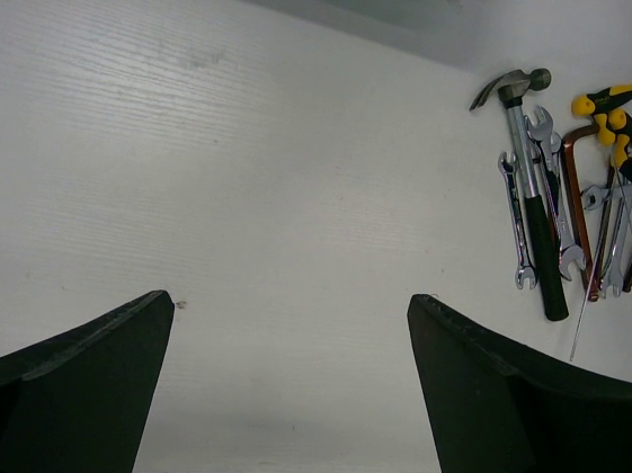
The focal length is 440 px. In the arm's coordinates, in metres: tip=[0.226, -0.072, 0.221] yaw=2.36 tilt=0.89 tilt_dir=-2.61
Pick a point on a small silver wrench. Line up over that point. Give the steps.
Small silver wrench: at (507, 162)
Where the gripper would land: (220, 264)
Gap right in the picture ≈ 0.266 m
Gap up in the picture ≈ 0.092 m
Picture right, in the arm's axes = (cos(yaw), sin(yaw)) = (cos(2.36), sin(2.36)) = (-0.710, 0.704)
Picture up, in the arm's axes = (-sin(yaw), cos(yaw)) = (-0.704, -0.710)
Move = gap right × picture right + gap up × picture up = 0.266 × (-0.710, 0.704) + 0.092 × (-0.704, -0.710) = (-0.254, 0.122) m
Goal = tip + move = (0.226, -0.072) + (-0.254, 0.122) = (-0.028, 0.050) m
Distance to move = √((-0.254)² + 0.122²) = 0.282 m
Already lined up (within 0.02 m)? 0.282 ≥ 0.02, so no
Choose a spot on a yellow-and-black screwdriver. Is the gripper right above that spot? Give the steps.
Yellow-and-black screwdriver: at (595, 104)
Where the gripper would land: (220, 264)
Gap right in the picture ≈ 0.358 m
Gap up in the picture ≈ 0.151 m
Picture right, in the arm's axes = (cos(yaw), sin(yaw)) = (cos(2.36), sin(2.36)) = (-0.710, 0.704)
Picture up, in the arm's axes = (-sin(yaw), cos(yaw)) = (-0.704, -0.710)
Move = gap right × picture right + gap up × picture up = 0.358 × (-0.710, 0.704) + 0.151 × (-0.704, -0.710) = (-0.360, 0.145) m
Goal = tip + move = (0.226, -0.072) + (-0.360, 0.145) = (-0.134, 0.073) m
Distance to move = √((-0.360)² + 0.145²) = 0.388 m
Lined up (within 0.02 m)? 0.388 ≥ 0.02, so no
